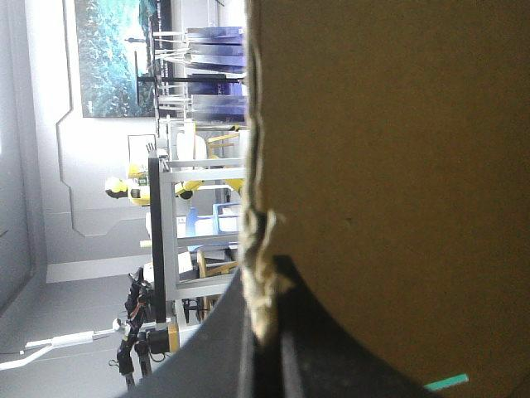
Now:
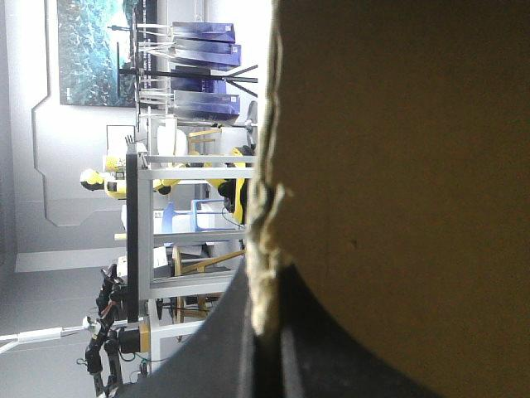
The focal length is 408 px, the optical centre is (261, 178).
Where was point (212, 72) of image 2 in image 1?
[227, 75]
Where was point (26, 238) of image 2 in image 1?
[55, 249]
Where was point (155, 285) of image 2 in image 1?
[181, 286]
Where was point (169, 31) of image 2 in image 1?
[184, 37]
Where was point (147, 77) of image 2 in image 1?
[165, 84]
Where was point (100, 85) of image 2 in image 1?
[120, 97]
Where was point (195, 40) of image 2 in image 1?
[209, 44]
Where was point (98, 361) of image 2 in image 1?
[130, 362]
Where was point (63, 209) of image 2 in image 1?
[90, 219]
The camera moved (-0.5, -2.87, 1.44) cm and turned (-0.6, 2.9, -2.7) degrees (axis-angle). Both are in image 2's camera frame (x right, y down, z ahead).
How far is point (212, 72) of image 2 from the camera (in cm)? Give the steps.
In image 1: (227, 75)
Lens distortion: small
Corrected for the turn = (227, 75) rotated by (0.6, -2.9, 2.7) degrees = (211, 68)
Parallax in y = 68 - 72 = -4 px, too small to triangulate
Depth ~ 252.2 cm
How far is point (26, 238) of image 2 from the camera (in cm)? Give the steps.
In image 1: (55, 249)
Lens distortion: small
Corrected for the turn = (55, 249) rotated by (0.6, -2.9, 2.7) degrees = (26, 236)
Parallax in y = 236 - 238 = -2 px, too small to triangulate
Depth ~ 576.0 cm
